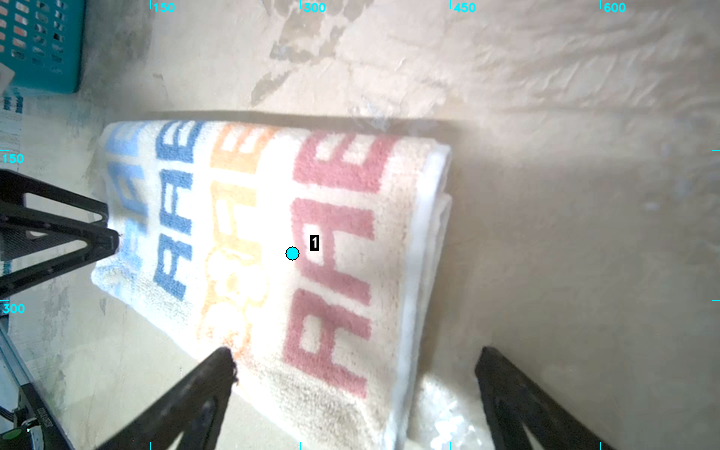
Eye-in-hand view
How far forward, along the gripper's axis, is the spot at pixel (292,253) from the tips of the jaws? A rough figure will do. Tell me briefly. 0.04 metres ahead.
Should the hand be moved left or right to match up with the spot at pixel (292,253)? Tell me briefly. The spot at pixel (292,253)? left.
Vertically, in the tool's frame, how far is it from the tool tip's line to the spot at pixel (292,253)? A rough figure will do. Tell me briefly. 0.02 metres up in the tool frame.
